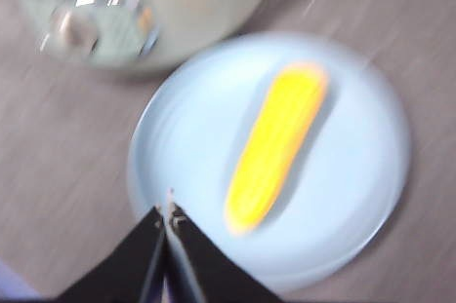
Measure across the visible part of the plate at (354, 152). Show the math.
Actual span ≈ 19.9 cm
Opposite edges: (158, 89), (390, 212)
Apparent span = √((390 - 158)² + (212 - 89)²) = 263 px
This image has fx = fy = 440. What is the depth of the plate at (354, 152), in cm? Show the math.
Depth = focal length · actual span / apparent span = 440 · 19.9 / 263 = 33.3 cm
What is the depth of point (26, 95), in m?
0.45
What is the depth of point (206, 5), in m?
0.35
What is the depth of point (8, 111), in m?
0.44
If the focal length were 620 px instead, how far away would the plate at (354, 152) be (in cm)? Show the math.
Depth = focal length · actual span / apparent span = 620 · 19.9 / 263 = 46.9 cm
